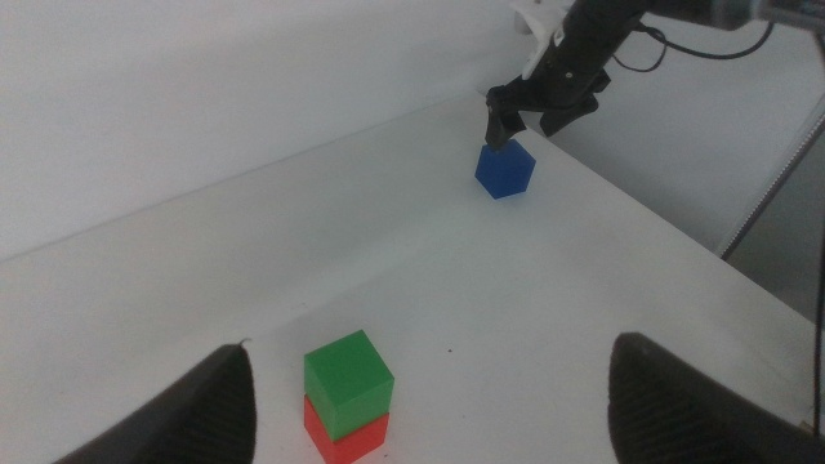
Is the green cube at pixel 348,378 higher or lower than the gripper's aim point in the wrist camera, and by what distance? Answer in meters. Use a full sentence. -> Aligning the fingers with the green cube at pixel 348,378, as seen in the wrist camera, takes a vertical move of 0.183 m down.
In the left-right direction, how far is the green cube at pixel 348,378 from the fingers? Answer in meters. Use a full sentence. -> Measured left/right from the fingertips, the green cube at pixel 348,378 sits 0.050 m to the left.
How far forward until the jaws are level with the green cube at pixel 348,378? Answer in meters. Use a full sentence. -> In the pointing direction, the distance still to close between the jaws and the green cube at pixel 348,378 is 0.253 m.
